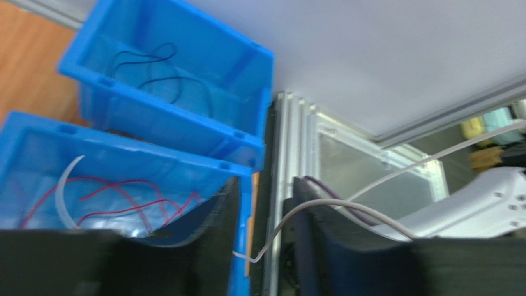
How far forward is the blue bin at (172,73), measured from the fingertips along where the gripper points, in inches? 10.3 inches.
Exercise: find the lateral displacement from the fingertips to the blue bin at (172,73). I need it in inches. 5.6 inches to the left.
